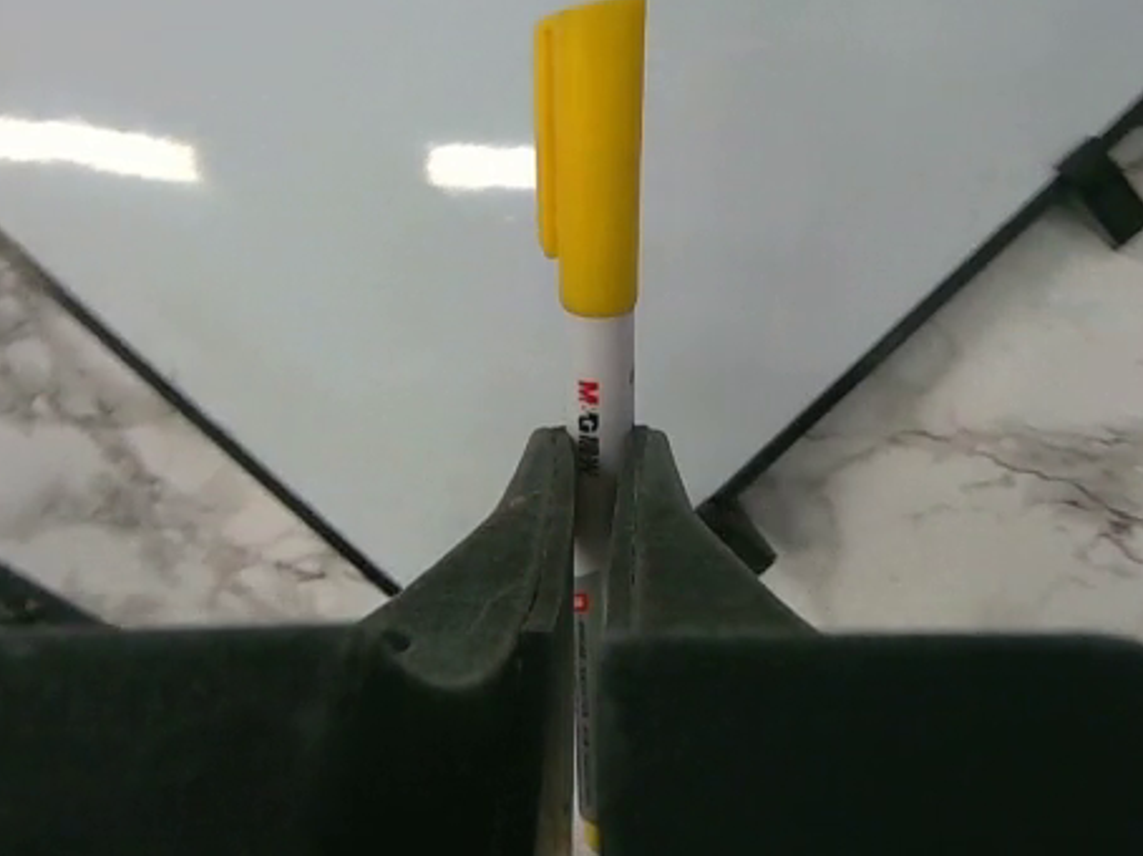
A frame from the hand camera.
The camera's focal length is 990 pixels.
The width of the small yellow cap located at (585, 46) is 1.4cm.
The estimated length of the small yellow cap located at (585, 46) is 4.0cm.
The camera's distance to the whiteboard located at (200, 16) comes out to 28.4cm.
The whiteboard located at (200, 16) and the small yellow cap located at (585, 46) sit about 21.3cm from each other.
